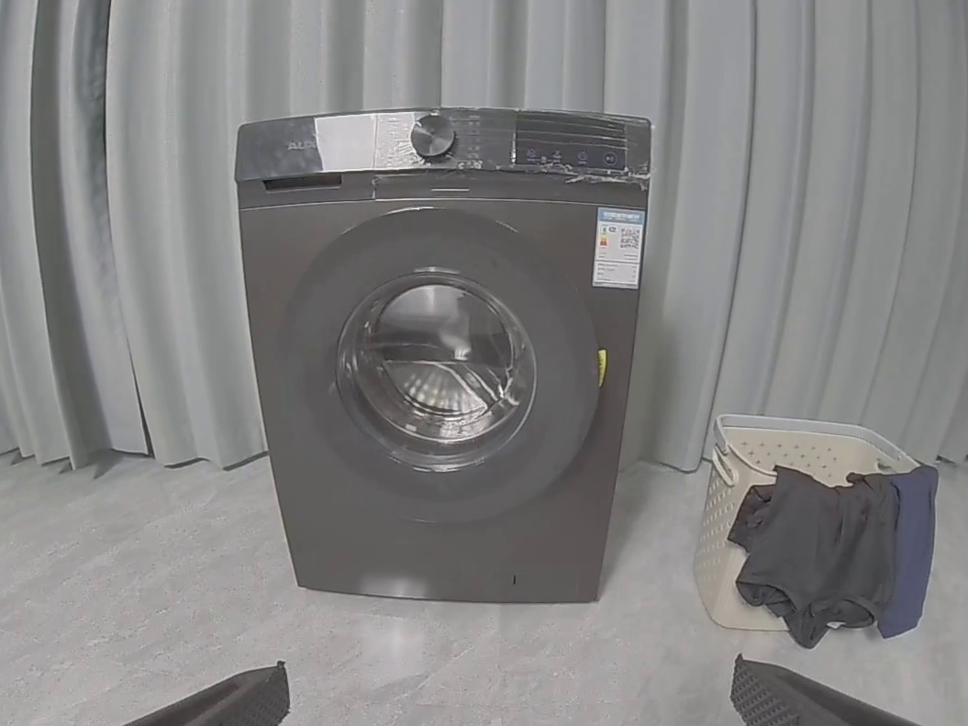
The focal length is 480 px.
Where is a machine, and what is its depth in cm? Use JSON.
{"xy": [442, 268], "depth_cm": 63.1}
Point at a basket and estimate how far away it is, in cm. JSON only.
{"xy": [822, 463], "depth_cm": 89.8}
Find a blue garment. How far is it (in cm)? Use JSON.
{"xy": [914, 542], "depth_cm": 62.6}
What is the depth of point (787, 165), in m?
1.033
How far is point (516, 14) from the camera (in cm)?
92.1
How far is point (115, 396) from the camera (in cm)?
124.4
